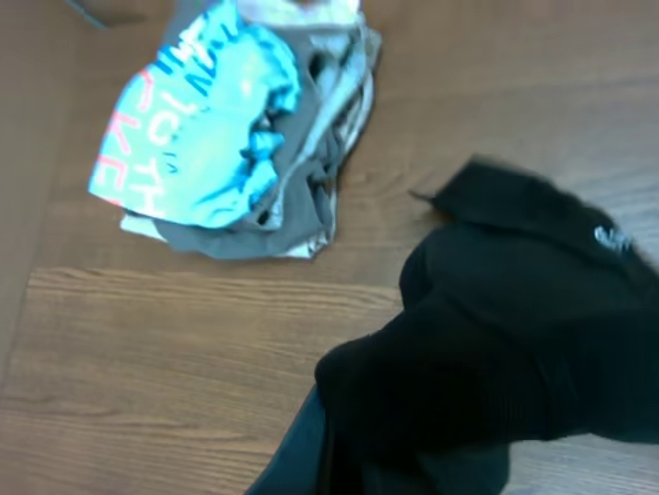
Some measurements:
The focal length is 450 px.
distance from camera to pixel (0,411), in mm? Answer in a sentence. The range from the camera to pixel (0,411) is 586mm.
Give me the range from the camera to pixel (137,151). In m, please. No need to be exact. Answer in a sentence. The camera sees pixel (137,151) at a depth of 0.46m.
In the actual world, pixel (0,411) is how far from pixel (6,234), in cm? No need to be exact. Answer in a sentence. Taking depth into account, pixel (0,411) and pixel (6,234) are 23cm apart.
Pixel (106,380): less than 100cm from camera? Yes.
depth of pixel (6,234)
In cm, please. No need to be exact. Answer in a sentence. Pixel (6,234) sits 60cm from the camera.
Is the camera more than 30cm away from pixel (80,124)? Yes.
